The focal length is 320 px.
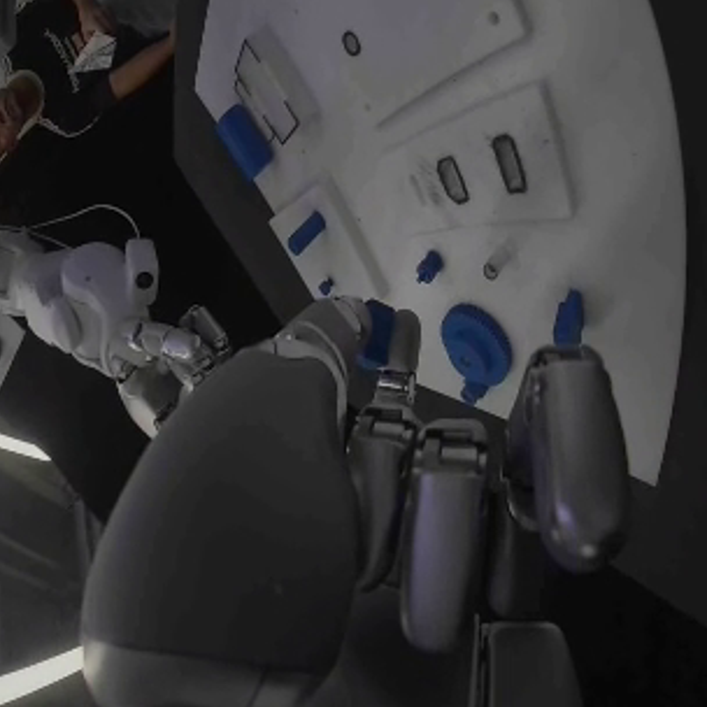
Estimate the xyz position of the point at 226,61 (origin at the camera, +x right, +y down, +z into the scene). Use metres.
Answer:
(-0.111, -0.226, 0.238)

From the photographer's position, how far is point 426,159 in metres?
0.170

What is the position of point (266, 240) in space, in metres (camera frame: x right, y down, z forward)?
(-0.135, -0.145, 0.475)

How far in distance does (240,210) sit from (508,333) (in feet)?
1.403

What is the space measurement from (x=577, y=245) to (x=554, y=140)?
0.151 feet

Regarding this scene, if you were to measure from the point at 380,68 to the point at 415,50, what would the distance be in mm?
26

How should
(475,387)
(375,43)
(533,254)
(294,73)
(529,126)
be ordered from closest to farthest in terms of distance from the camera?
(529,126), (375,43), (533,254), (294,73), (475,387)

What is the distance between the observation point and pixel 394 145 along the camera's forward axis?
0.618 feet

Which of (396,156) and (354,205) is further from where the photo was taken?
(354,205)

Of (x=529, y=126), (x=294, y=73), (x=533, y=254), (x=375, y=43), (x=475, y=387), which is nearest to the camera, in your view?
(x=529, y=126)

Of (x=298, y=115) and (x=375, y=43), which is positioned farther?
(x=298, y=115)

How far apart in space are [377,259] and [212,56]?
0.768 ft

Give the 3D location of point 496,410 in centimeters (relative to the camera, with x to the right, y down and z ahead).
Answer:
(13.3, 3.9, 27.5)

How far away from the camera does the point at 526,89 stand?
107 mm

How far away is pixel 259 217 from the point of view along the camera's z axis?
1.441 ft

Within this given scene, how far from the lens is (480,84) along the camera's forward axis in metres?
0.128

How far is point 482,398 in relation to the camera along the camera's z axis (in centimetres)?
28.5

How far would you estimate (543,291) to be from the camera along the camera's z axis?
172mm

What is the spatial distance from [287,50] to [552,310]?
0.745ft

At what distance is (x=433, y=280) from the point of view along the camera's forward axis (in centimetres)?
24.7

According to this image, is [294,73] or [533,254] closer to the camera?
[533,254]

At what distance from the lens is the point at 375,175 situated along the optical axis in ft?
0.724

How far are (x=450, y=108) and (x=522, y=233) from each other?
6.7cm
